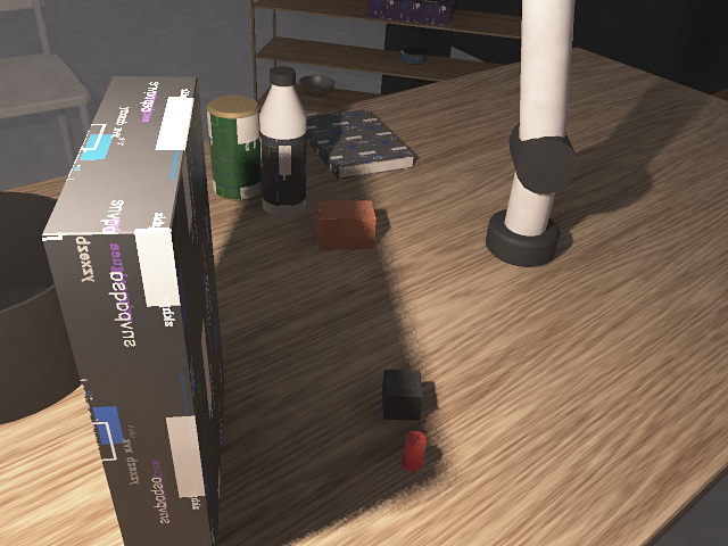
**The spot at x=315, y=131 — depth (centimetres)? Just the number.**
102.7

**The block at x=346, y=225 — depth (centimetres)? Just the number.**
79.1

**The book at x=356, y=145 — depth (centimetres)? Just the number.**
99.8

**The box at x=146, y=307 — depth (centimetres)? Just the number.**
32.8

**The cap at x=414, y=451 — depth (centimetres)? Just the number.**
54.1

**The spot at x=561, y=269 — depth (centimetres)? Just the number.**
80.5

